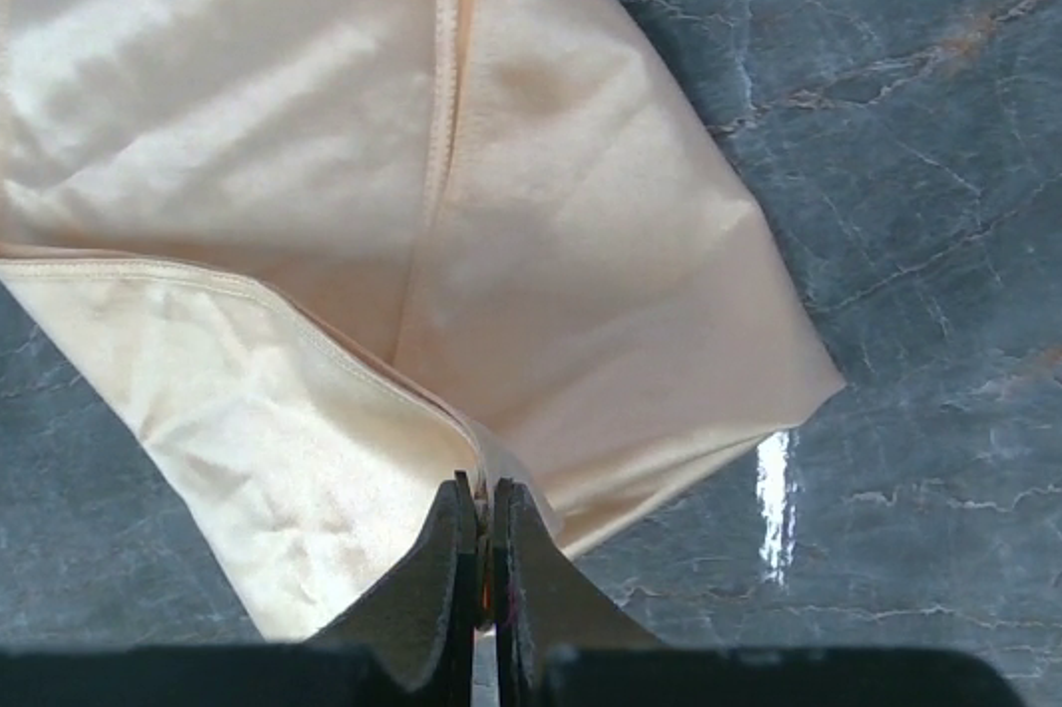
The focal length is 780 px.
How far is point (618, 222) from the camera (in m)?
0.25
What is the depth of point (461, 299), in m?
0.27
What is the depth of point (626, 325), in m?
0.26
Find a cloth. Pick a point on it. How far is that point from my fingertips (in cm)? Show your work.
Where the fingertips would meet: pixel (488, 499), depth ≈ 14.9 cm
Cloth: pixel (357, 198), depth ≈ 27.7 cm
Forward = object depth - fingertip depth = 27.7 - 14.9 = 12.8 cm
Right of the fingertips ≈ -4.8 cm
Down from the fingertips ≈ -8.9 cm
Distance = √(forward² + right² + down²) = √(12.8² + (-4.8)² + (-8.9)²) = 16.3 cm
